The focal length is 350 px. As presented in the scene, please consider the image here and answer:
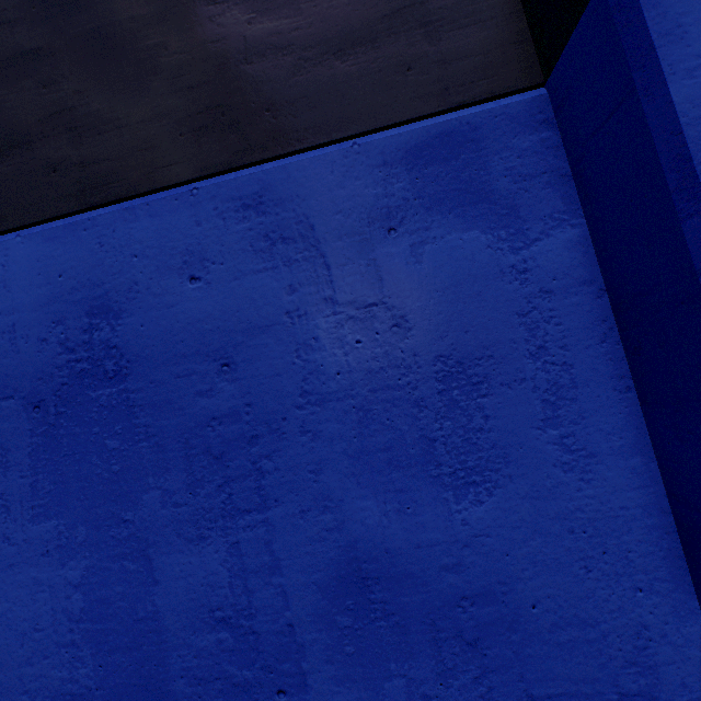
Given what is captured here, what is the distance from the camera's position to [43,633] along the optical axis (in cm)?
173

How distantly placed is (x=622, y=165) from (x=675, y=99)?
23 cm

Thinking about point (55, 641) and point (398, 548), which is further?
point (55, 641)

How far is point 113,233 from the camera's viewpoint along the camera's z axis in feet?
6.16

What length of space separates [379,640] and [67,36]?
3.59 metres

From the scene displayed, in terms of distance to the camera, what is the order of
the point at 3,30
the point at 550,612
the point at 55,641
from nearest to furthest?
the point at 550,612 < the point at 55,641 < the point at 3,30

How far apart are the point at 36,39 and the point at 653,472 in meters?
3.94

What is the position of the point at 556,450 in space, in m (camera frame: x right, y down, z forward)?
(0.92, 0.44, 1.56)

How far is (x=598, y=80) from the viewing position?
4.49 feet

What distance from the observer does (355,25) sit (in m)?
1.83

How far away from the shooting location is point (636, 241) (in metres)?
1.35

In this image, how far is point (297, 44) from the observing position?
186 cm

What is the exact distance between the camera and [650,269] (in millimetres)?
1321

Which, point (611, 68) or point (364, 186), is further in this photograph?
point (364, 186)

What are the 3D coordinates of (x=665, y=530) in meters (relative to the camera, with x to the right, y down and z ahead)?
(1.33, 0.76, 1.48)

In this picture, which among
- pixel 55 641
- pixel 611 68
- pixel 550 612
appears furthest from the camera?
pixel 55 641

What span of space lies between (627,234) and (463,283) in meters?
0.64

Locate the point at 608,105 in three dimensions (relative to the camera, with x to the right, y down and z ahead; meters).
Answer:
(0.99, -0.94, 1.35)

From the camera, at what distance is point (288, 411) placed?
170 centimetres

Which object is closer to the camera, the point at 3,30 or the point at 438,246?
the point at 438,246

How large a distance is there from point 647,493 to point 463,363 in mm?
940

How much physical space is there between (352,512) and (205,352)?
3.47ft

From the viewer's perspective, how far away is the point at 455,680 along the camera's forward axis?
152cm
